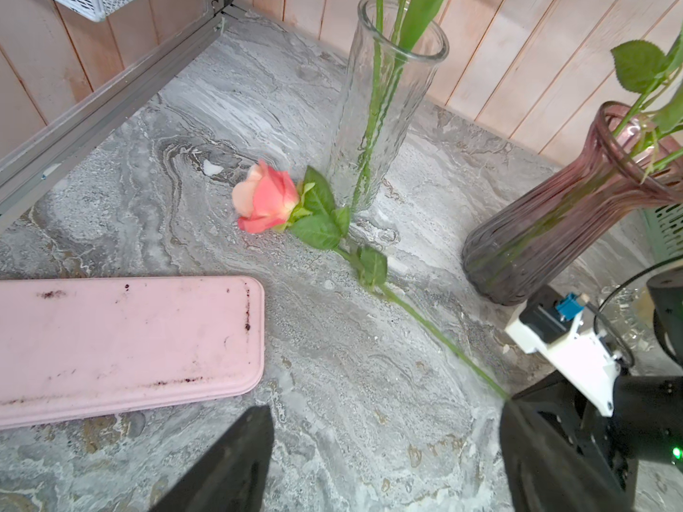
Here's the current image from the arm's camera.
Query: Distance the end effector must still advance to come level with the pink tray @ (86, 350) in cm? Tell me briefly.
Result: About 10.1 cm.
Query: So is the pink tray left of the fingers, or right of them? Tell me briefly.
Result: Left, judging by the image.
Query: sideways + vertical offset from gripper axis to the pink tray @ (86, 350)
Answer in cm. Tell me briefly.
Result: It's 20.7 cm left and 7.9 cm down.
